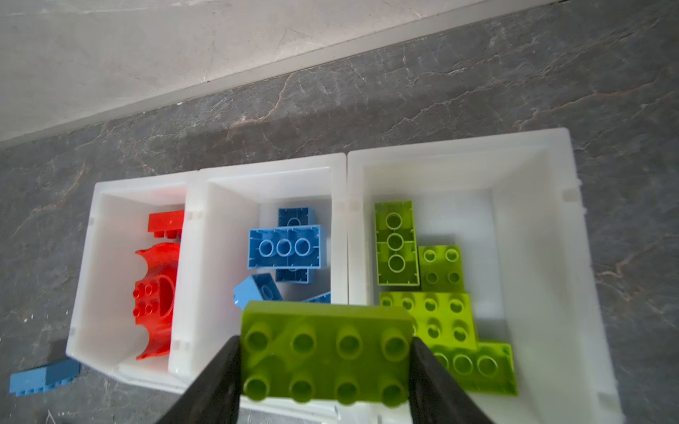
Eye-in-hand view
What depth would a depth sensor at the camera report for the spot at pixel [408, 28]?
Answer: 25.6 centimetres.
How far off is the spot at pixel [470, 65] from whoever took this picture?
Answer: 22.3 centimetres.
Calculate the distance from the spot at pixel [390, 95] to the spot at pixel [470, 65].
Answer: 7.5 centimetres.
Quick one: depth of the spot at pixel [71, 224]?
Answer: 34.6 centimetres.
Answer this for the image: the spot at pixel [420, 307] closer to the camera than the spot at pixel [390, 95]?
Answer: Yes.
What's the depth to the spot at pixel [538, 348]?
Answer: 14.1 centimetres.
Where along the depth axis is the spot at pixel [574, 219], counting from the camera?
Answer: 11.9 centimetres.
